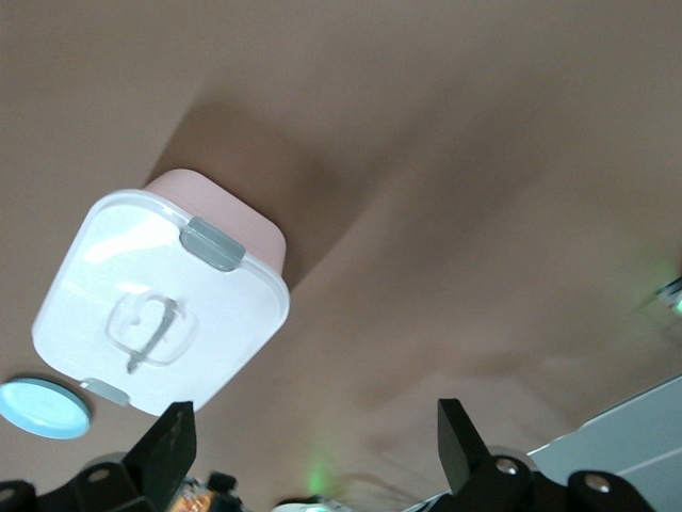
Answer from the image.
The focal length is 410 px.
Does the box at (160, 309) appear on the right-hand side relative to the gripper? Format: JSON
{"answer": false}
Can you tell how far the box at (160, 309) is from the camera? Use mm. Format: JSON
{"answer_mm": 486}
